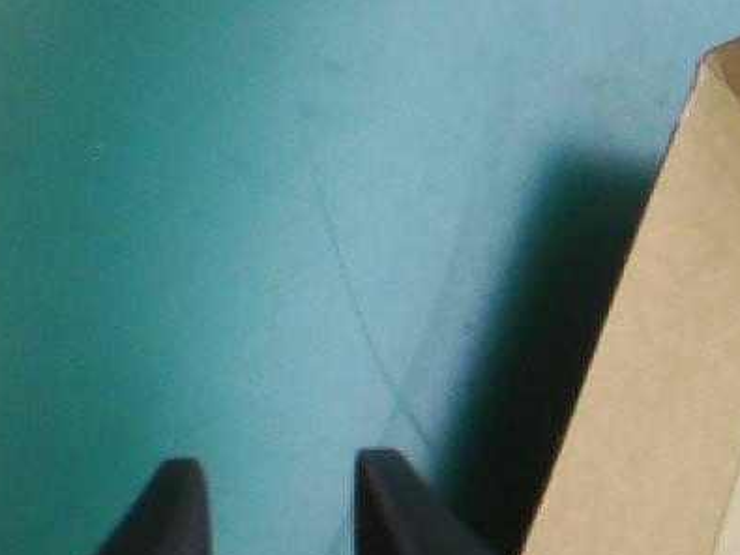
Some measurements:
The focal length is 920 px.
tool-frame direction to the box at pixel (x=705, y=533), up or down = down
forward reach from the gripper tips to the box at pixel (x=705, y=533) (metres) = 0.172
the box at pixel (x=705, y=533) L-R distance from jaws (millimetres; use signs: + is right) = 151
